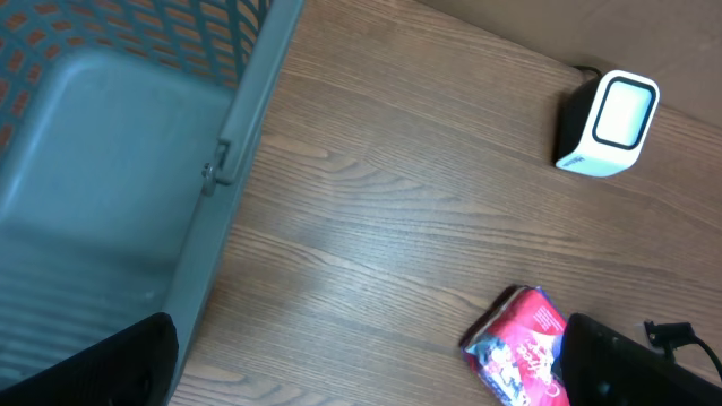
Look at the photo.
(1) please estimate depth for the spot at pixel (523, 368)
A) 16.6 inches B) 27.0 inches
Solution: A
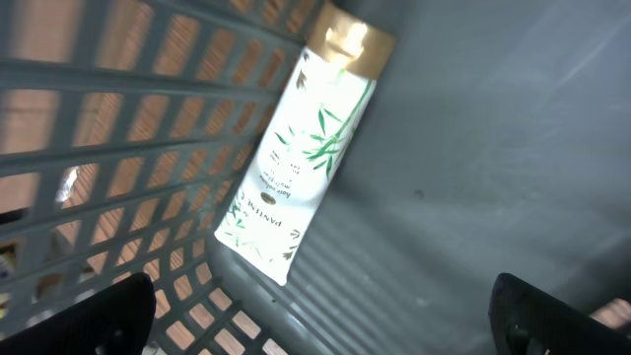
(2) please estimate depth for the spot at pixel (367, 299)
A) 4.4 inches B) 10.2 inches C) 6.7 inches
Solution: B
